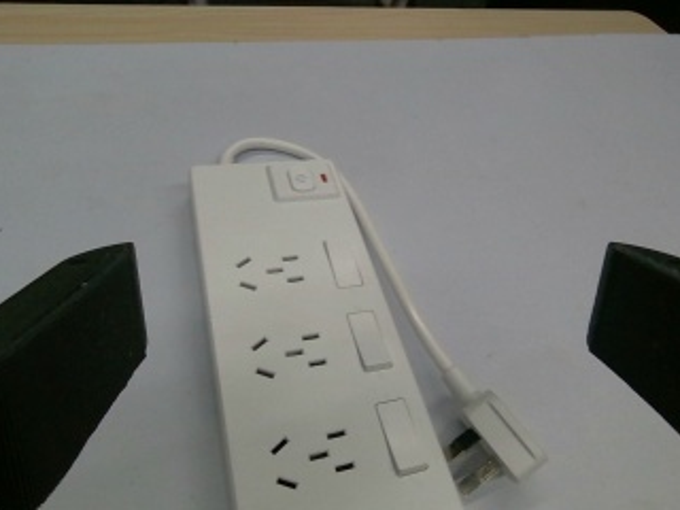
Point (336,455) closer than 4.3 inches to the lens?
No
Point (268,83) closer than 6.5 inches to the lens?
No
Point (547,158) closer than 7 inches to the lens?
No
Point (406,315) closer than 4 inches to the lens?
No
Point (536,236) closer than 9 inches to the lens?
No
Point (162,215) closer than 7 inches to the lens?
No
